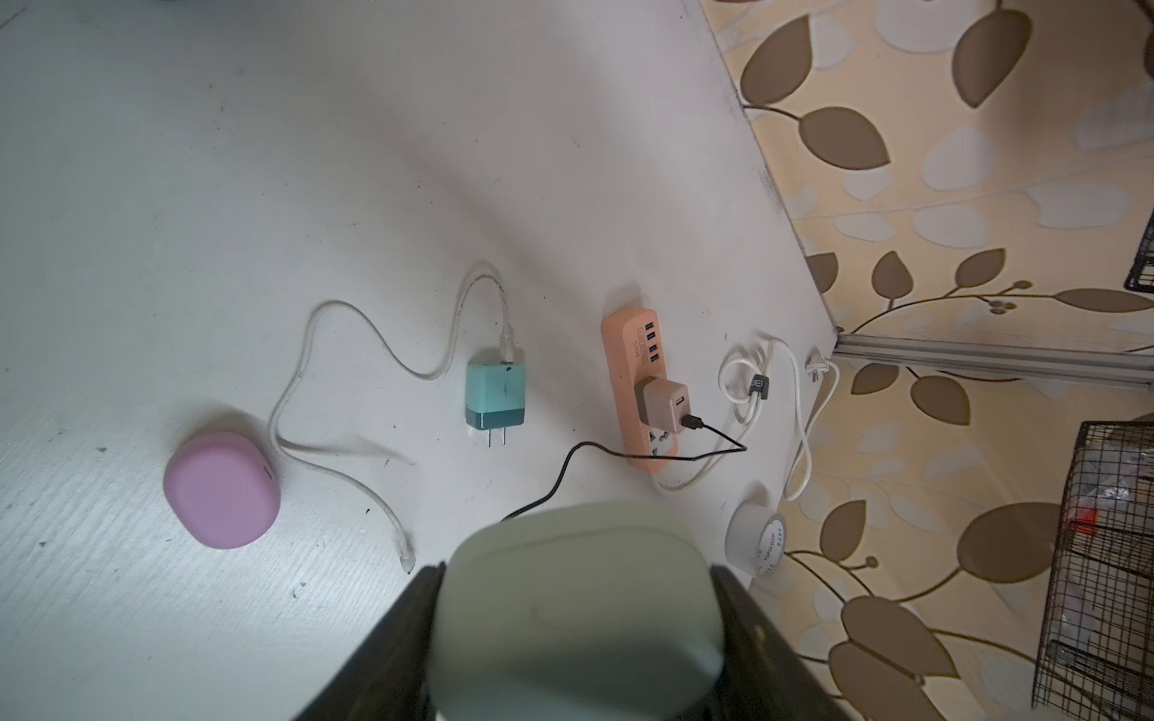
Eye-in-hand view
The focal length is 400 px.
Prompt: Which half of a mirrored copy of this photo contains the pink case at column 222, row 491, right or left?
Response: right

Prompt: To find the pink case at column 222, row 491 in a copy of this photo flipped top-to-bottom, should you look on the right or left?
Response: left

